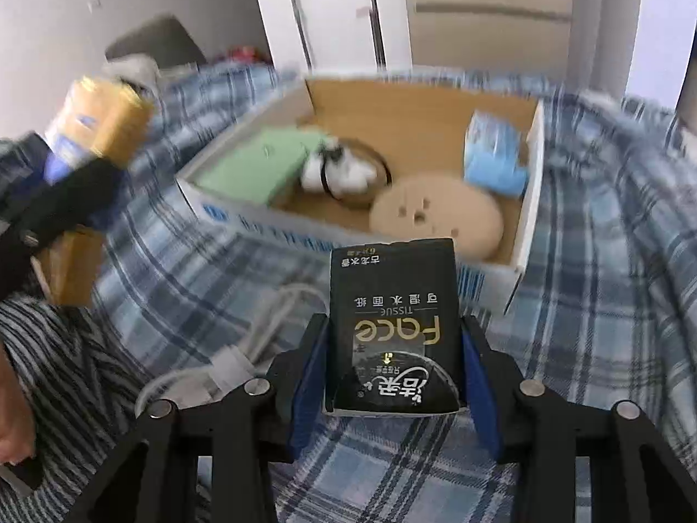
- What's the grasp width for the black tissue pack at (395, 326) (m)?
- 0.043 m
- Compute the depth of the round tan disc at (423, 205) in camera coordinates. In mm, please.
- 211 mm
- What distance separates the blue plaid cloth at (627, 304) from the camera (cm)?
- 16.2 cm
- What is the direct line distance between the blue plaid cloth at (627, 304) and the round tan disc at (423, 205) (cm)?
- 14.4 cm
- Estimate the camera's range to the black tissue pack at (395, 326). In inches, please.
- 4.3 in
